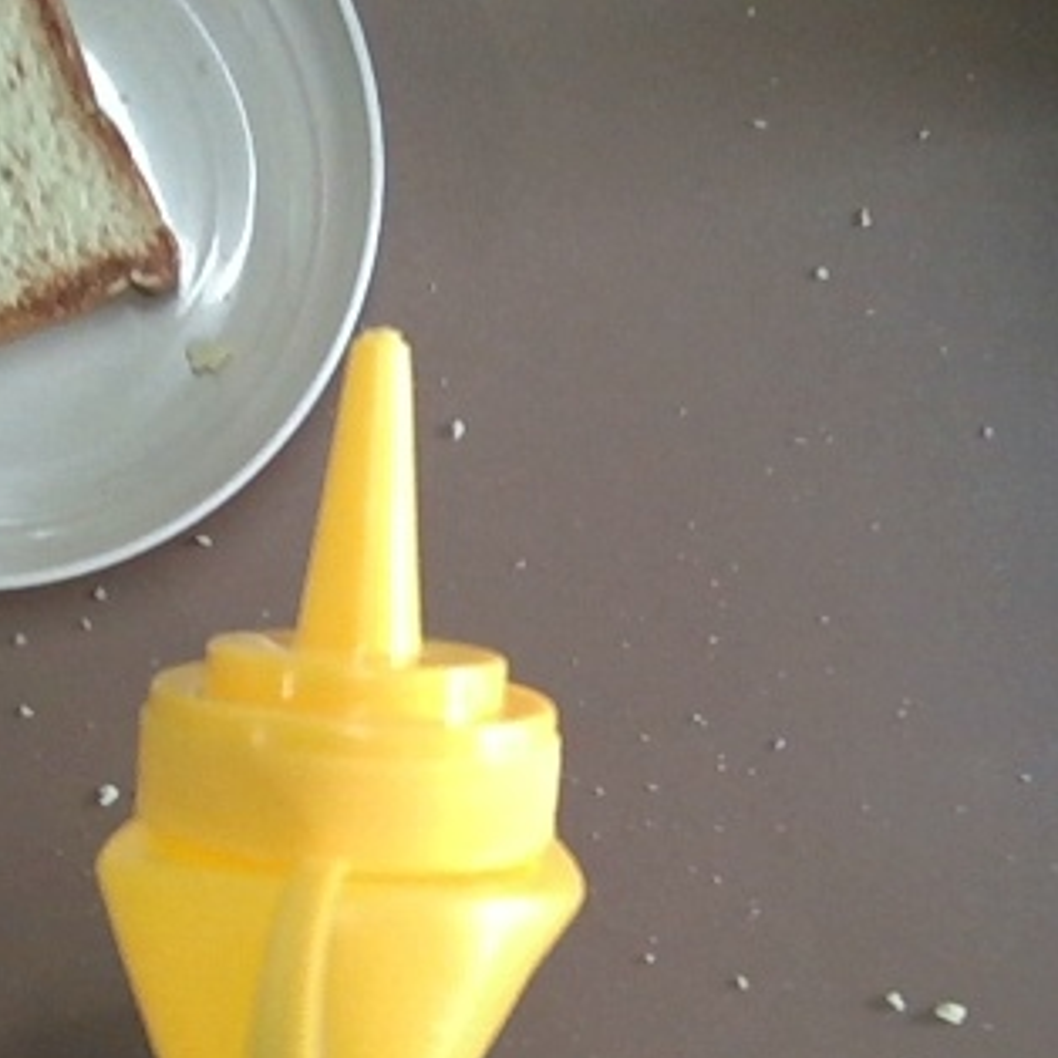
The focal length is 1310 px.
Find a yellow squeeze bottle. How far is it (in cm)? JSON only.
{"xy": [338, 881], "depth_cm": 10.9}
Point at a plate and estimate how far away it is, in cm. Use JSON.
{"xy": [38, 459], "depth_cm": 32.1}
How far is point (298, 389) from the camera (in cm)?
30.9
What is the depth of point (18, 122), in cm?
29.2
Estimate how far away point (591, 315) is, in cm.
34.2
